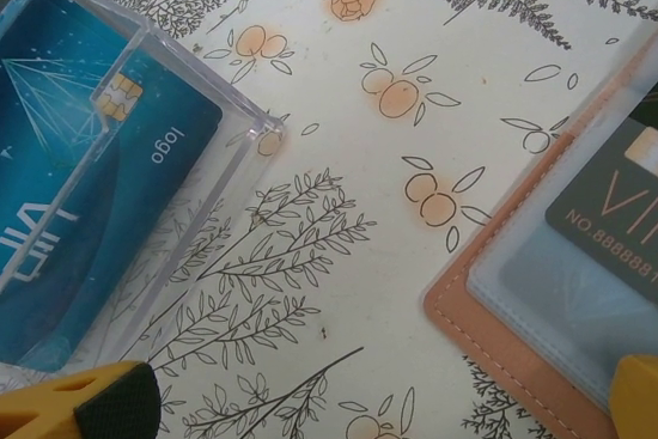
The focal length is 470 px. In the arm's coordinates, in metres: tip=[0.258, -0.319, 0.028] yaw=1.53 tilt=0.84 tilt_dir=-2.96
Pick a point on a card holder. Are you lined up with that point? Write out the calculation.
Card holder: pixel (522, 369)
Going straight down, the gripper lands at: (405, 383)
Offset right in the picture ≈ 0.027 m
Offset up in the picture ≈ 0.003 m
Picture right, in the arm's axes = (cos(yaw), sin(yaw)) = (cos(1.53), sin(1.53)) = (0.041, 0.999)
Picture up, in the arm's axes = (-sin(yaw), cos(yaw)) = (-0.999, 0.041)
Move = offset right * picture right + offset up * picture up = 0.027 * (0.041, 0.999) + 0.003 * (-0.999, 0.041) = (-0.002, 0.027) m
Target = tip + move = (0.258, -0.319) + (-0.002, 0.027) = (0.256, -0.292) m
Distance to move = sqrt((-0.002)^2 + 0.027^2) = 0.027 m
Lined up (within 0.02 m)? 0.027 >= 0.02, so no
